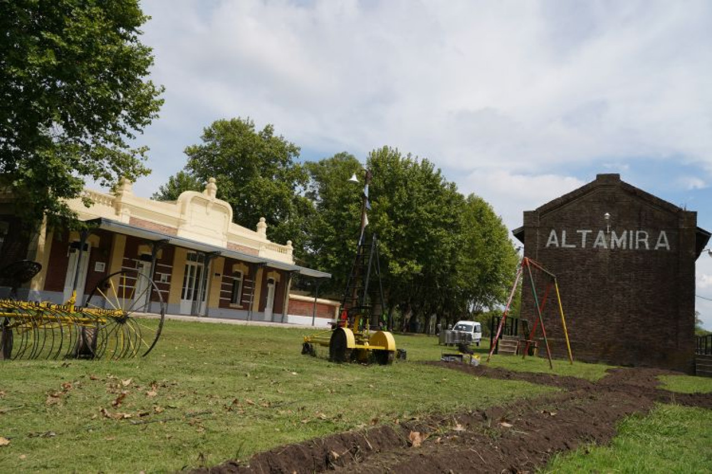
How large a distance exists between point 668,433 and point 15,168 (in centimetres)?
2091

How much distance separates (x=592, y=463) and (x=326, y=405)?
3553 millimetres

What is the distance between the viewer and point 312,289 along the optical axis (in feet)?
184

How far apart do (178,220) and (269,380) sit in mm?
23431

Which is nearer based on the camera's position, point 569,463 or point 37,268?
point 569,463

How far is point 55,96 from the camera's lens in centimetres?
1931

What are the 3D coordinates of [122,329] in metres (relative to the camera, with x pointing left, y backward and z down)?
(4.69, -11.30, 1.86)

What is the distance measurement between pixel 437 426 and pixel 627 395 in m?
6.88

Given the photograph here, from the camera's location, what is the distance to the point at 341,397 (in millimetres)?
8805

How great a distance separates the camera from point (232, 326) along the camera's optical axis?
93.9 feet

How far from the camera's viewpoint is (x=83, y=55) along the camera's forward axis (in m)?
19.6

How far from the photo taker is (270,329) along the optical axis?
30.8m

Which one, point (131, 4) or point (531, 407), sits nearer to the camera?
point (531, 407)

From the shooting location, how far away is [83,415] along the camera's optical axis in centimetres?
621

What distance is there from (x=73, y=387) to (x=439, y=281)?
41.7 meters

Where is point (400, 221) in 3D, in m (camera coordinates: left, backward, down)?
(-3.34, -42.47, -1.18)

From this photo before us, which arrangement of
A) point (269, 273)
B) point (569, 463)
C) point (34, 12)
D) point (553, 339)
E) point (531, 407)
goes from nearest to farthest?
point (569, 463) < point (531, 407) < point (34, 12) < point (553, 339) < point (269, 273)

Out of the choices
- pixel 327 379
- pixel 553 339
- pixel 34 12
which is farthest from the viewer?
pixel 553 339

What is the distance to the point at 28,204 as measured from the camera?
67.3ft

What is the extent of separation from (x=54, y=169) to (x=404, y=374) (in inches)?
542

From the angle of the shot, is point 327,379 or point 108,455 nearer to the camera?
point 108,455

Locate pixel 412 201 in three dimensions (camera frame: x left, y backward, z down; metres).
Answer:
(-4.25, -42.31, -2.64)

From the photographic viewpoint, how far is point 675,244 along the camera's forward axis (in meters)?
26.7
